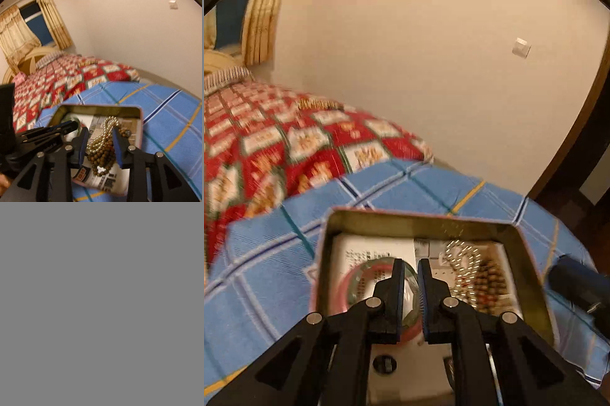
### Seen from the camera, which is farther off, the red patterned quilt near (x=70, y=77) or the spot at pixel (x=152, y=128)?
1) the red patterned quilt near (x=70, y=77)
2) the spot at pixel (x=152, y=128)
1)

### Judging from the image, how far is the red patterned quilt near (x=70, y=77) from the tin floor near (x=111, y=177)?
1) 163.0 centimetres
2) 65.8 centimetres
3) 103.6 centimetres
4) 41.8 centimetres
4)

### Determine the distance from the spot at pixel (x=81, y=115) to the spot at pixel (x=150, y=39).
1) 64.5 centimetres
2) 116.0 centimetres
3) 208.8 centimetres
2)

